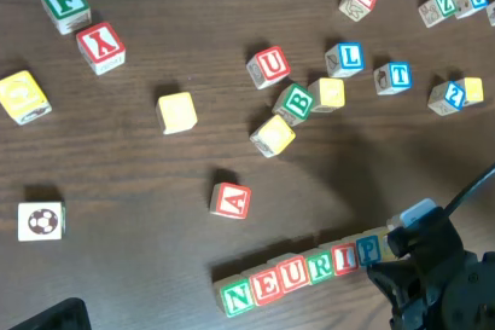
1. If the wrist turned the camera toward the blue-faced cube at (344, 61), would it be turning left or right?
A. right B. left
A.
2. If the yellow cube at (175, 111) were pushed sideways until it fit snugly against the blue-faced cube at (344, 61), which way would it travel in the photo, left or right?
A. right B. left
A.
